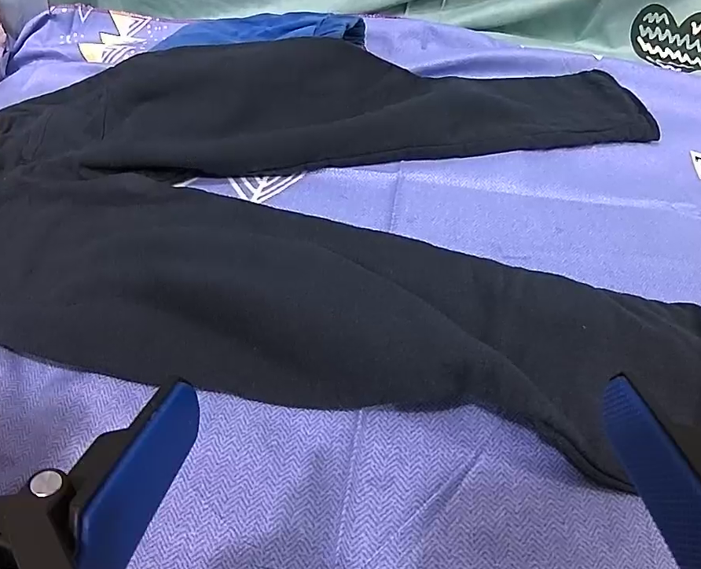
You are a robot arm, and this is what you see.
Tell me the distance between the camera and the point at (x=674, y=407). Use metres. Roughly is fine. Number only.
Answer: 0.18
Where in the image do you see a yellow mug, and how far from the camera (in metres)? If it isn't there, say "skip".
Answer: skip
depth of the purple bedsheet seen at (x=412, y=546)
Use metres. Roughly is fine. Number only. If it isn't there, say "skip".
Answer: 0.16
